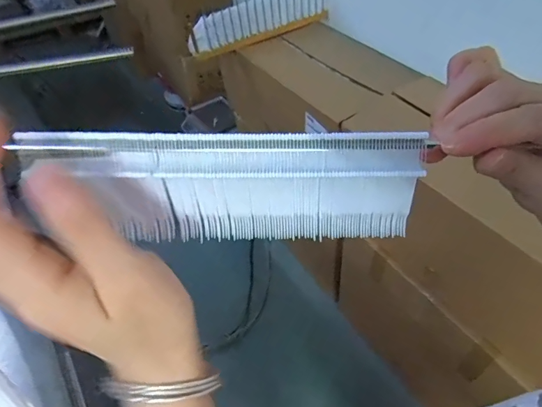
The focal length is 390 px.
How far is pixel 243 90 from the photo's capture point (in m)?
1.337

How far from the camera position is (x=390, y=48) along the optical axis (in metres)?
1.064

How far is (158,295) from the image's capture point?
0.175 meters

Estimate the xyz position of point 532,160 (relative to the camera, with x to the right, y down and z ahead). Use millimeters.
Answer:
(139, -23, 200)

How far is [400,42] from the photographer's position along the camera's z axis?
3.264 feet

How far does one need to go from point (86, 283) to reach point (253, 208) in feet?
0.336

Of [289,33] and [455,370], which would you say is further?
[289,33]

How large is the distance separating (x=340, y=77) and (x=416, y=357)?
2.572 ft

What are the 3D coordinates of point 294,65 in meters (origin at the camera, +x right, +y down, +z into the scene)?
(0.072, -0.413, 1.167)

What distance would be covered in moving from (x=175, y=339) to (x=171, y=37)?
212.7 centimetres

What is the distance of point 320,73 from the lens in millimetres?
1121

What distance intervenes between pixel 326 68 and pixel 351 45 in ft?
0.456

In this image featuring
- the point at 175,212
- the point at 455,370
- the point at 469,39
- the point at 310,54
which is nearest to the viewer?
the point at 175,212

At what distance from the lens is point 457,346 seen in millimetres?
927

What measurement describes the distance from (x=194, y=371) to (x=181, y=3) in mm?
2001

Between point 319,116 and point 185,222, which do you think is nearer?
point 185,222

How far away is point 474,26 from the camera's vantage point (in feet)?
2.458

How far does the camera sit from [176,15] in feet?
6.280

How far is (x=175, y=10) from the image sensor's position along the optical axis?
191.4cm

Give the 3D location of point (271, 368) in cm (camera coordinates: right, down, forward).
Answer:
(0.3, 53.9, 126.2)

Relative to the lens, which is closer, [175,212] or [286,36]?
[175,212]

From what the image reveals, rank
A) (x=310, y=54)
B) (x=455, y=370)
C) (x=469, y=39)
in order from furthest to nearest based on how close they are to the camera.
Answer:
(x=310, y=54), (x=455, y=370), (x=469, y=39)

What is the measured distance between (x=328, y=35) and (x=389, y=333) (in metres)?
0.923
